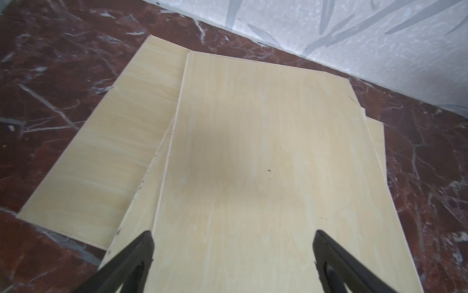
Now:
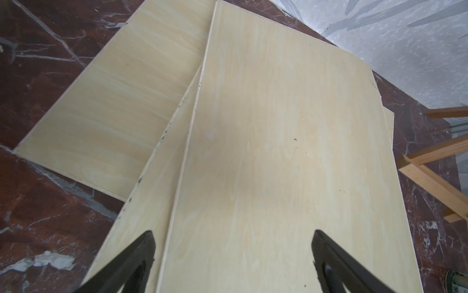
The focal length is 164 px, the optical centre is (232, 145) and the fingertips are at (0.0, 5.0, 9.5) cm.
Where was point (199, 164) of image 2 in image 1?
[172, 209]
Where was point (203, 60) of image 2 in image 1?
[176, 109]
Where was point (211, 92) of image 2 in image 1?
[184, 138]
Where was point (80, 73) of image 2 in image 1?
[73, 137]
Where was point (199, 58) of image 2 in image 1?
[175, 106]
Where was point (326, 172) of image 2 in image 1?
[305, 199]
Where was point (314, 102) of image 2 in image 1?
[288, 128]
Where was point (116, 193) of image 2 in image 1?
[101, 244]
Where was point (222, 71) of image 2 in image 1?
[193, 115]
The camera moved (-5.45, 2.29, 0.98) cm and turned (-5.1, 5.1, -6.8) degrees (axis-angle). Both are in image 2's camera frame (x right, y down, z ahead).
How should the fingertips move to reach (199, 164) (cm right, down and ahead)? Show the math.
Match in image 1: (172, 209)
Lens distortion: small
Without the rotation = (172, 209) rotated by (5.1, -5.1, 6.8) degrees = (150, 186)
Disparity in x = 150 - 199 = -49 px
Pixels from centre = 150 - 232 = -82 px
Depth = (focal length * move right - pixels from centre * move ahead) / disparity = (164 * (-5.45) - (-82) * 0.98) / (-49) = (-893.8 - (-80.36)) / (-49) = -813.44 / (-49) = 16.6 cm
Right of the camera ≈ -3.3 cm
Down from the camera ≈ 1.7 cm
From the fingertips = (right, down, depth) - fingertips = (-3.3, 1.7, 16.6) - (0.0, 5.0, 9.5) = (-3.3, -3.3, 7.1) cm
Would closing now pinch that exact spot? no
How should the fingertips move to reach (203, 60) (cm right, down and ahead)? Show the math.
Match in image 1: (176, 109)
Lens distortion: small
Without the rotation = (176, 109) rotated by (5.1, -5.1, 6.8) degrees = (163, 84)
Disparity in x = 163 - 203 = -40 px
Pixels from centre = 163 - 232 = -69 px
Depth = (focal length * move right - pixels from centre * move ahead) / disparity = (164 * (-5.45) - (-69) * 0.98) / (-40) = (-893.8 - (-67.62)) / (-40) = -826.18 / (-40) = 20.7 cm
Right of the camera ≈ -3.6 cm
Down from the camera ≈ -10.0 cm
From the fingertips = (right, down, depth) - fingertips = (-3.6, -10.0, 20.7) - (0.0, 5.0, 9.5) = (-3.6, -15.0, 11.2) cm
Would closing now pinch that exact spot? no
